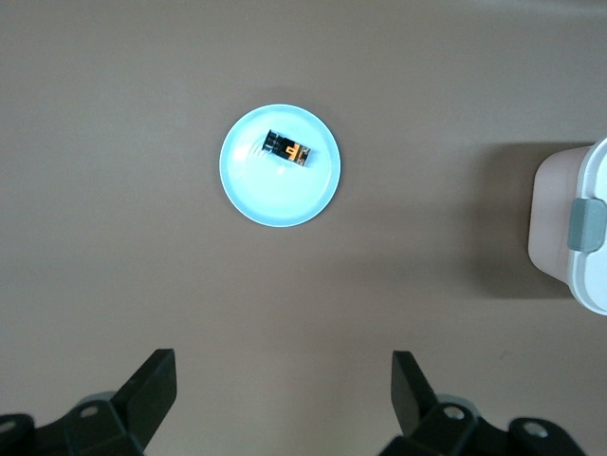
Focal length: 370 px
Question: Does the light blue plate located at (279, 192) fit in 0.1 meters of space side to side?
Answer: no

